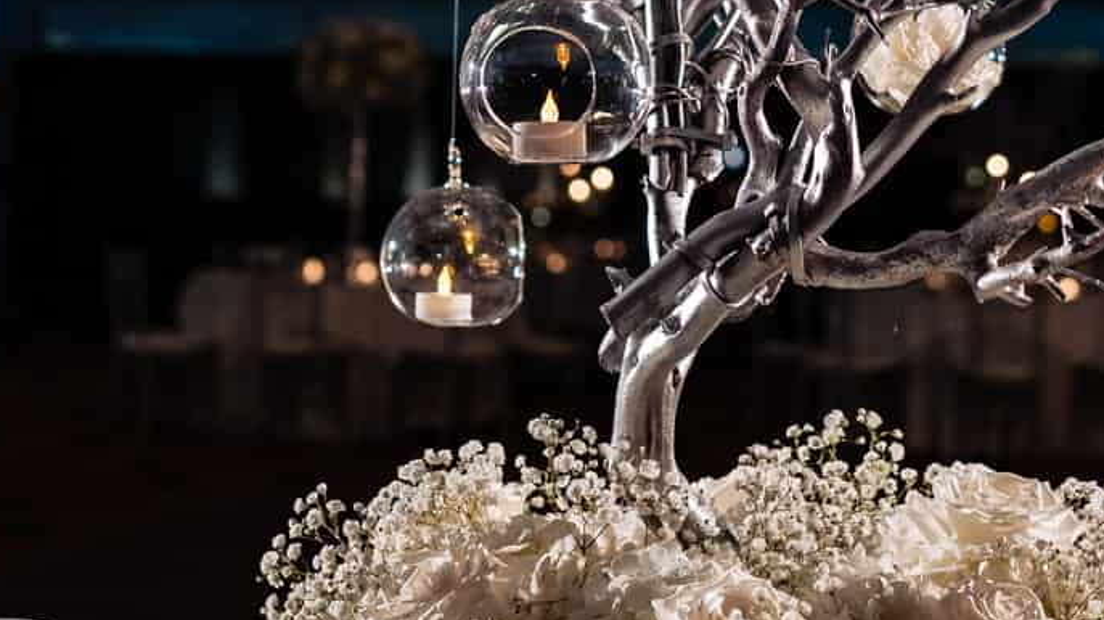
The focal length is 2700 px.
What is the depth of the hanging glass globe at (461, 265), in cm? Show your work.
Endpoints: (452, 181), (452, 330)
True size ≈ 13.3 cm
Size in the image = 330 − 181 = 149 px
Distance from the camera = focal length × true size / size in the image = 2700 × 13.3 / 149 = 241.0 cm
